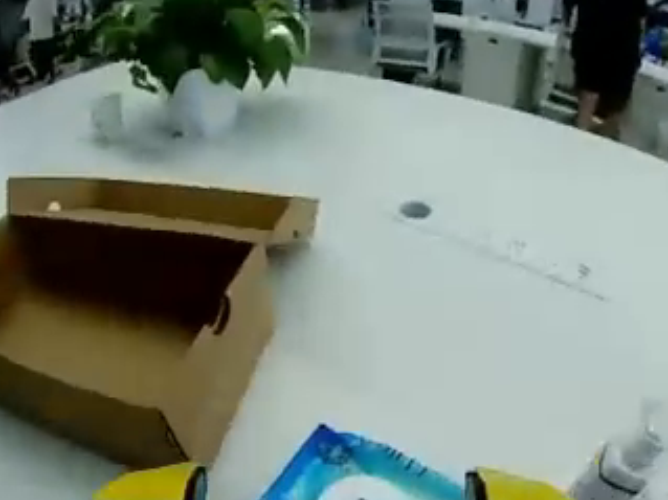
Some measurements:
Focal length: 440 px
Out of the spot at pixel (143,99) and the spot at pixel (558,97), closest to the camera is the spot at pixel (143,99).
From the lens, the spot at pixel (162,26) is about 0.58 m away.
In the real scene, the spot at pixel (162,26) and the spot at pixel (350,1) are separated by 5.53 m, point to point.
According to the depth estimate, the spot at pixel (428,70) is 3.06 m from the camera.
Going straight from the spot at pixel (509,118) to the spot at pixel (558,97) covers 2.26 m.
